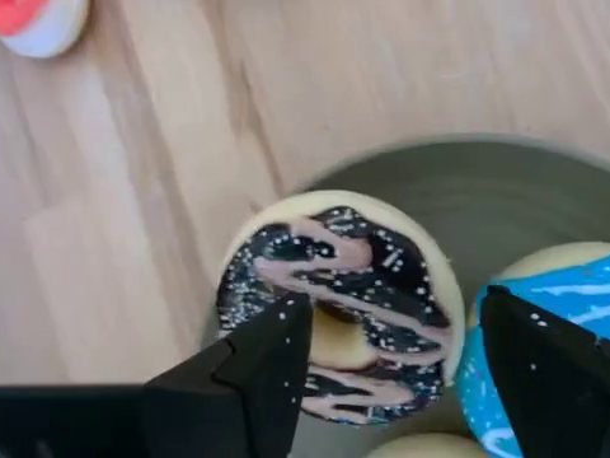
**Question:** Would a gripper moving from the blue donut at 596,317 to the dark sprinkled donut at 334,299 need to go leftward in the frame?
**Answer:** yes

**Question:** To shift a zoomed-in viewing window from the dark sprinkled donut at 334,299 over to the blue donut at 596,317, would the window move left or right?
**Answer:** right

